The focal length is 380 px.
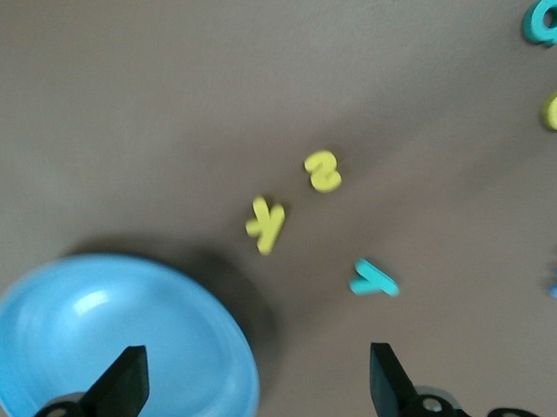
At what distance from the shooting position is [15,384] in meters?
0.285

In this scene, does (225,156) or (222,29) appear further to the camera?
(225,156)

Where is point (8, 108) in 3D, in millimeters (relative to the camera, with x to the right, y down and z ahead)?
(-174, -65, 243)

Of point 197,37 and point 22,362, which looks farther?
point 22,362

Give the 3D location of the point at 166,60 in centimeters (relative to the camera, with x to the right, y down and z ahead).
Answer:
(-6.9, -9.1, 23.2)

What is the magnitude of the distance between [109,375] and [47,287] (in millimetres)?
175

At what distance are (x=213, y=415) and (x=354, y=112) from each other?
256 millimetres

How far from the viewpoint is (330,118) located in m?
0.240

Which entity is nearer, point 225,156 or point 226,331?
point 225,156

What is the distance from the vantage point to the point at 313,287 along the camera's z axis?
27.6cm

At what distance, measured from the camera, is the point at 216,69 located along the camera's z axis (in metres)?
0.233

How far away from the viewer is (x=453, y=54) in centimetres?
22.6

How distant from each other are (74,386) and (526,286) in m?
0.357

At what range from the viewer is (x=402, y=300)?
0.278 m

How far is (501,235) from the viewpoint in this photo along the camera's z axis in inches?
10.25

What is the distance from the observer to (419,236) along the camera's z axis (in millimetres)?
262

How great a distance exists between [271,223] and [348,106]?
0.302ft
